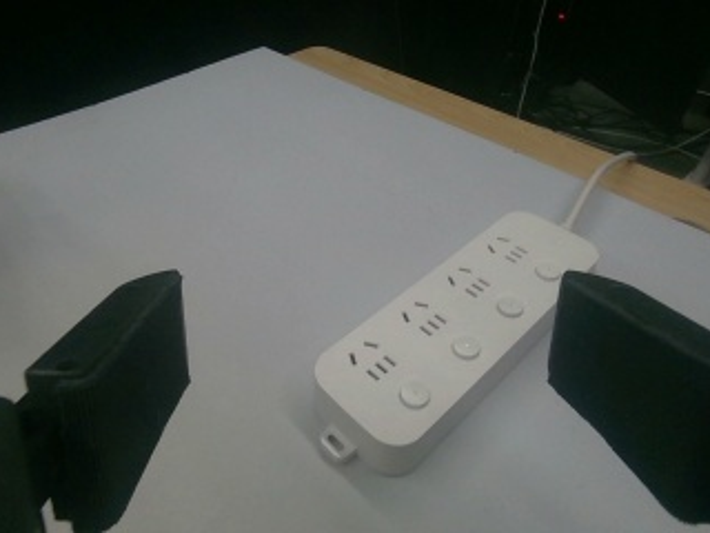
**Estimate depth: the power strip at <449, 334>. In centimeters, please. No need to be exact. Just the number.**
27

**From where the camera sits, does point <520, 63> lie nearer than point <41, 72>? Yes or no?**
No.

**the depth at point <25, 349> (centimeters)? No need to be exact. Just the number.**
29

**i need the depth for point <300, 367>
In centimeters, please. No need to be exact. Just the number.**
29

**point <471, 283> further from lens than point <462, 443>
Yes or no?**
Yes.

